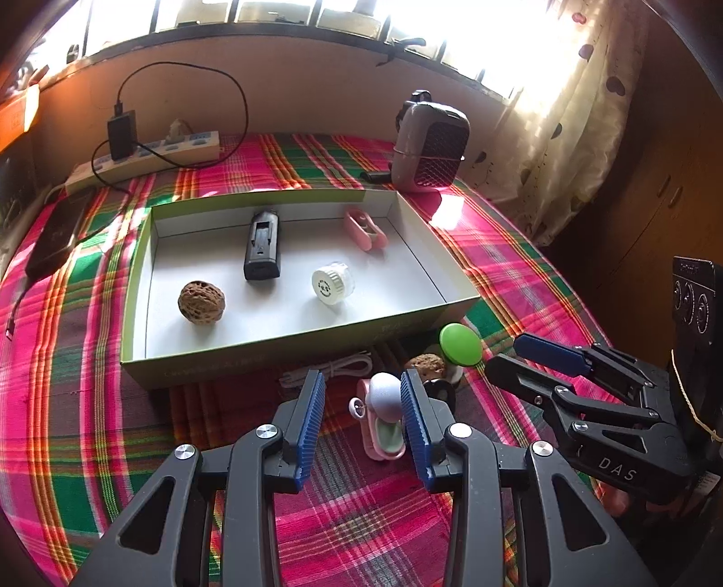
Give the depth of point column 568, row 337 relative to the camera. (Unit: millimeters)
262 millimeters
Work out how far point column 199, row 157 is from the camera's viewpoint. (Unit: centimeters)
29.4 centimeters
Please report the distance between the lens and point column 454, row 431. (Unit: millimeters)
76 millimeters
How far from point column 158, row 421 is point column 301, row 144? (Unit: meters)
0.445 meters
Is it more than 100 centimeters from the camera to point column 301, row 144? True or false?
False
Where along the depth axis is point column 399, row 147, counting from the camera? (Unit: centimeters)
31.3 centimeters
